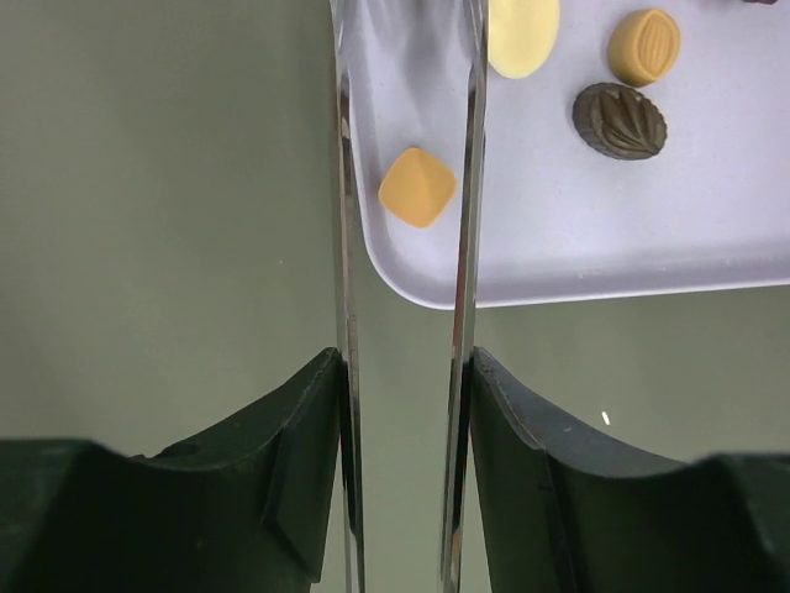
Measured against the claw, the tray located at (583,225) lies right.
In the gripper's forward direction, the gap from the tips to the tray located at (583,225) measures 7.2 centimeters.
